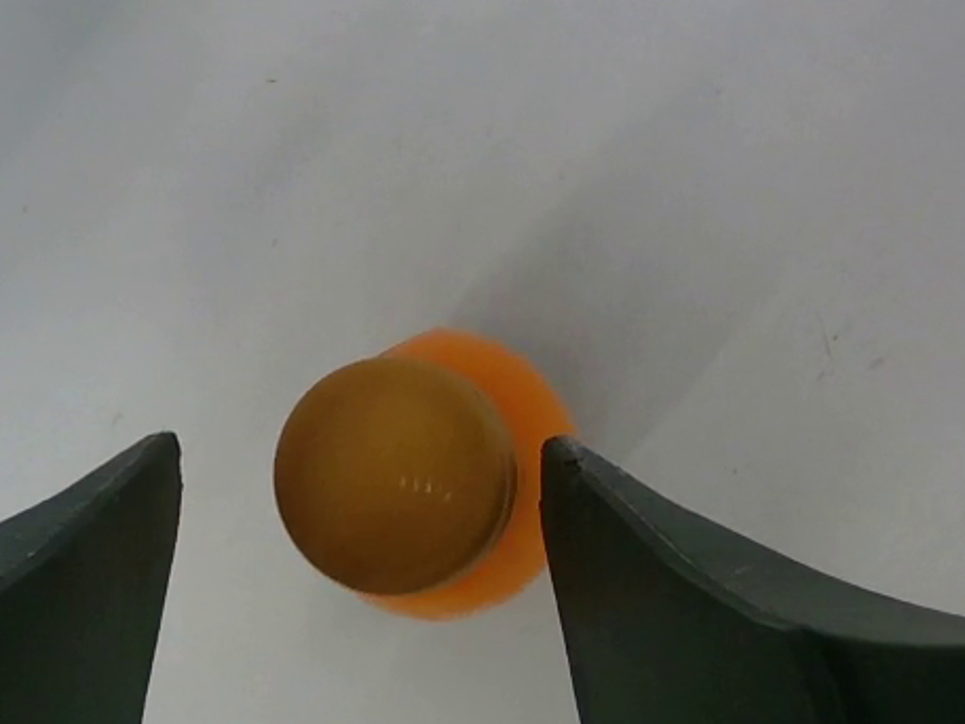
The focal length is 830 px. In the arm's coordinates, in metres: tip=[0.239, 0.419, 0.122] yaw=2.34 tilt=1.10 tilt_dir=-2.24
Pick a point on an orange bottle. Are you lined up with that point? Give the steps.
Orange bottle: at (408, 467)
Where the gripper would land, going straight down: (357, 455)
Error right in the picture ≈ 0.013 m
Error up in the picture ≈ -0.003 m
Picture right, in the arm's axes = (cos(yaw), sin(yaw)) = (cos(2.34), sin(2.34)) = (-0.696, 0.718)
Picture up, in the arm's axes = (-sin(yaw), cos(yaw)) = (-0.718, -0.696)
Move = error right * picture right + error up * picture up = 0.013 * (-0.696, 0.718) + (-0.003) * (-0.718, -0.696) = (-0.007, 0.011) m
Target = tip + move = (0.239, 0.419) + (-0.007, 0.011) = (0.232, 0.430) m
Distance to move = sqrt((-0.007)^2 + 0.011^2) = 0.013 m
Lined up (within 0.02 m)? 0.013 < 0.02, so yes
